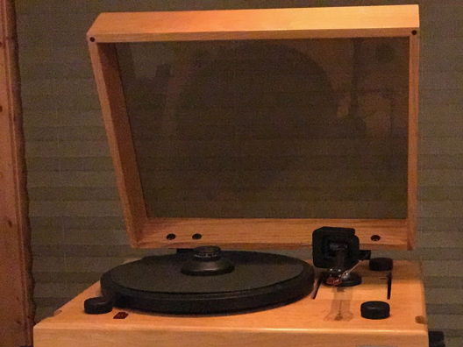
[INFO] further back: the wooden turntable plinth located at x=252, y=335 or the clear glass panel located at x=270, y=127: The clear glass panel.
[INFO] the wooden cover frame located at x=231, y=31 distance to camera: 1.47 m.
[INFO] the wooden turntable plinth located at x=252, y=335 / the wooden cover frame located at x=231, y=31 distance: 0.43 m.
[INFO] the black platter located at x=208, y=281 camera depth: 1.46 m.
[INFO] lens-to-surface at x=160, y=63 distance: 1.61 m.
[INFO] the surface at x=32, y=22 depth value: 2.04 m.
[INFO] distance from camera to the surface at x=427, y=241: 1.98 m.
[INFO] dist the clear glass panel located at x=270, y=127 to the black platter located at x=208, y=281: 0.31 m.
